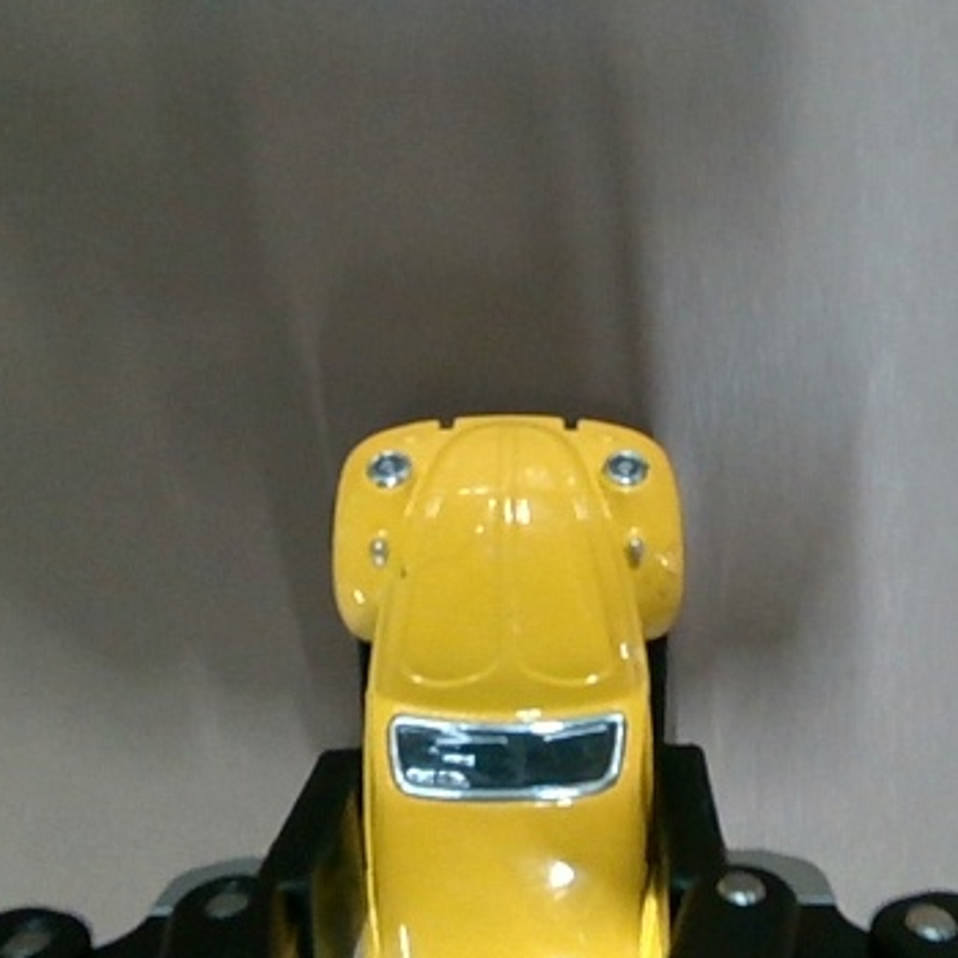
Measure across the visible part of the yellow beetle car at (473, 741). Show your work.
True span ≈ 3.5 cm
Edge pixels: (366, 741), (654, 741)
Span in pixels = 654 - 366 = 288 px
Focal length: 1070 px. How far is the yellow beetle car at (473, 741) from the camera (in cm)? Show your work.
Depth = focal length × true span / span in pixels = 1070 × 3.5 / 288 = 13.0 cm
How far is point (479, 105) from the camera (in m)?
0.143
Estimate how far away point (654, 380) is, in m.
0.153
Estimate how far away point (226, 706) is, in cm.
16.4
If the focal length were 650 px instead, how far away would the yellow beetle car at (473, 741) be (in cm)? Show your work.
Depth = focal length × true span / span in pixels = 650 × 3.5 / 288 = 7.9 cm
